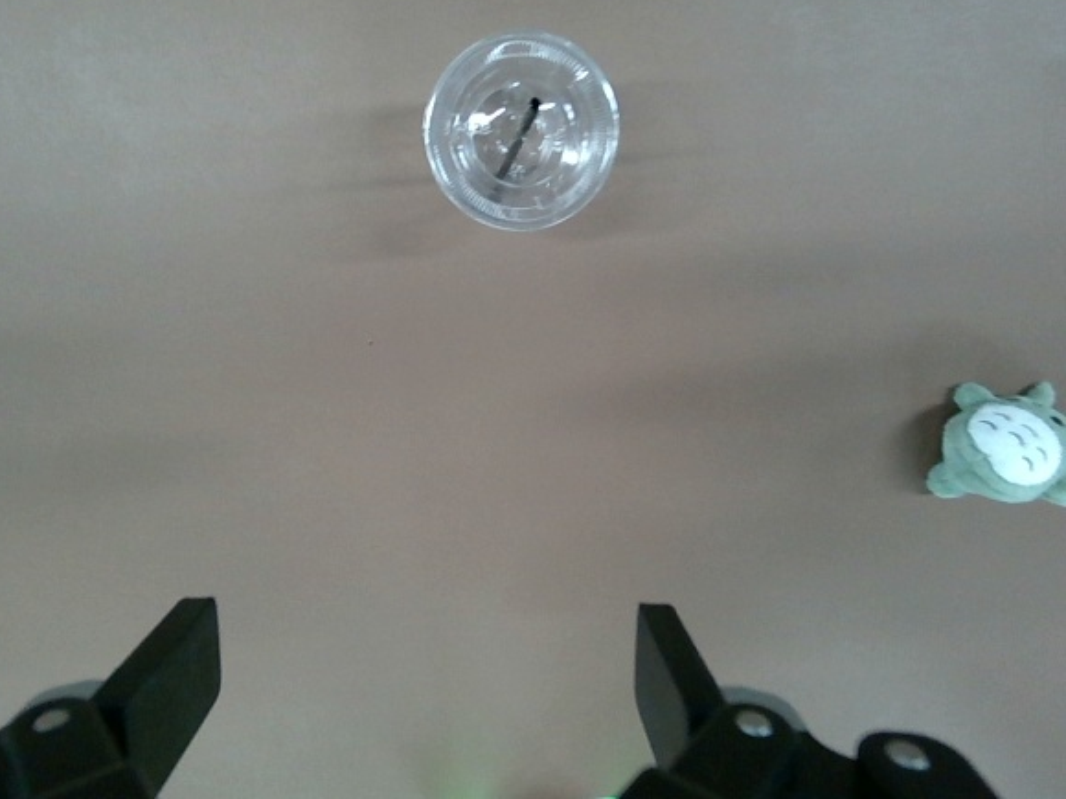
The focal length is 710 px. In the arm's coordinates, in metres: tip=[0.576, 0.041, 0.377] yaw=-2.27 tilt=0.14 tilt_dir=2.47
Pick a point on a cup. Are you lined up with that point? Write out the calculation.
Cup: at (521, 133)
Going straight down, the gripper lands at: (460, 311)
Offset right in the image ~ 0.036 m
Offset up in the image ~ 0.119 m
Image right, in the arm's axes = (cos(yaw), sin(yaw)) = (cos(-2.27), sin(-2.27)) = (-0.644, -0.765)
Image up, in the arm's axes = (-sin(yaw), cos(yaw)) = (0.765, -0.644)
Move = offset right * image right + offset up * image up = 0.036 * (-0.644, -0.765) + 0.119 * (0.765, -0.644) = (0.068, -0.104) m
New position = tip + move = (0.576, 0.041) + (0.068, -0.104) = (0.644, -0.063) m
Distance to move = sqrt(0.068**2 + (-0.104)**2) = 0.124 m
Lined up (within 0.02 m)? 0.124 >= 0.02, so no
